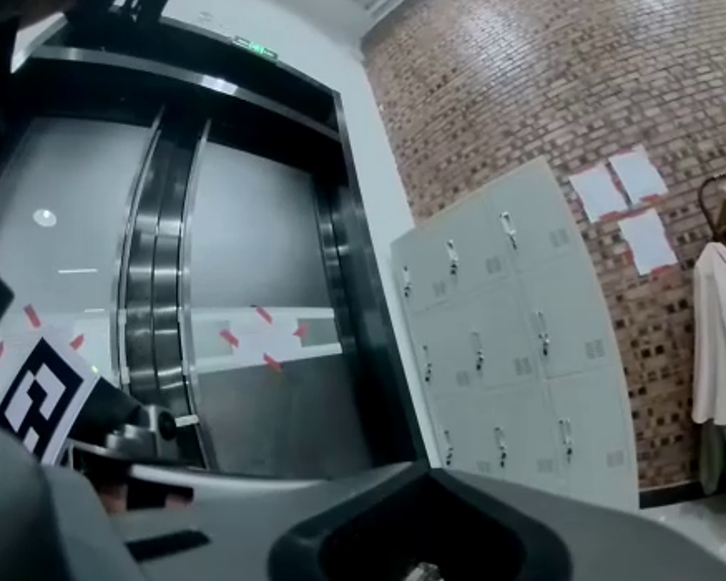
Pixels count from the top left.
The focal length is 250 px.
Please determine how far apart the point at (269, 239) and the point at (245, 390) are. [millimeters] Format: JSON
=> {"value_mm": 711}
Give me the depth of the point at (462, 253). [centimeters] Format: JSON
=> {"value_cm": 107.7}
